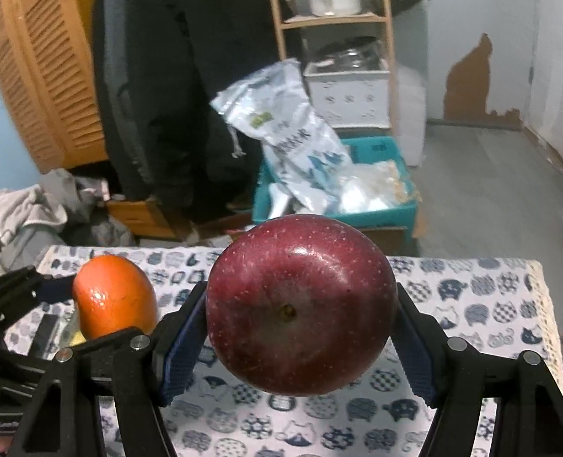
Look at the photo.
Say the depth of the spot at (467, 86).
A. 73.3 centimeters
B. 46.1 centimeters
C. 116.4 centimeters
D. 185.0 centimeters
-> C
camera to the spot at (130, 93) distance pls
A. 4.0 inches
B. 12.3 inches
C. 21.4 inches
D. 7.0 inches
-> C
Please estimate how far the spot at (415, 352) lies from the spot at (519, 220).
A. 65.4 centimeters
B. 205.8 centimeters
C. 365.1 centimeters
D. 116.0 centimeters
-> D
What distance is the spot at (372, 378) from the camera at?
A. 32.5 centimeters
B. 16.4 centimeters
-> A
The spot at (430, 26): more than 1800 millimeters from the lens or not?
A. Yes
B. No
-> B
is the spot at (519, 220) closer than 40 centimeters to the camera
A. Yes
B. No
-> B
